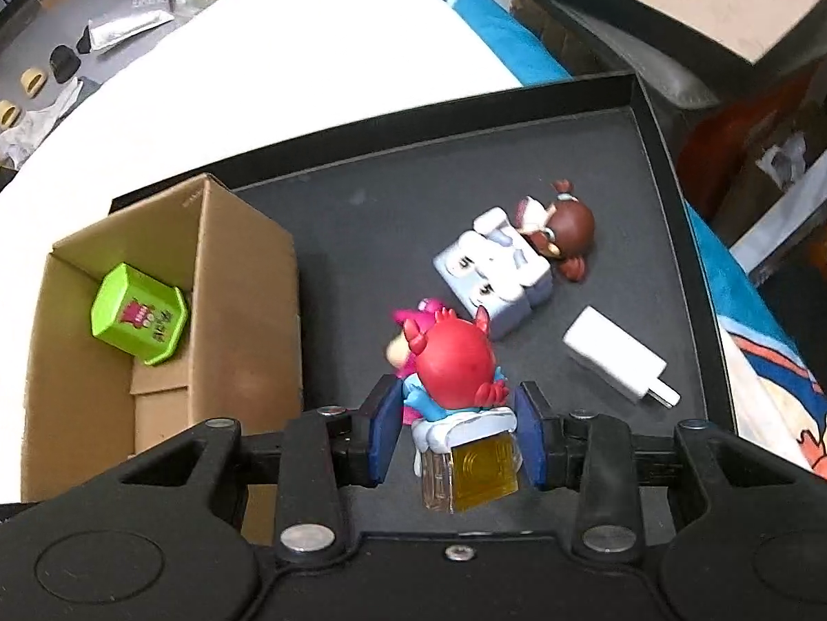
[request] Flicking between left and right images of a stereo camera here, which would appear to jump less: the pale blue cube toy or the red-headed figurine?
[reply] the pale blue cube toy
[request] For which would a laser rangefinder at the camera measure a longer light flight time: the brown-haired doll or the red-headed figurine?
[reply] the brown-haired doll
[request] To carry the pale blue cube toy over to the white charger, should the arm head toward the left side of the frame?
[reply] no
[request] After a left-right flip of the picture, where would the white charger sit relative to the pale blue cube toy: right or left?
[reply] left
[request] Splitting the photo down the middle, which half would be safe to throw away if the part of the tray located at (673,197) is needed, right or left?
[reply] left
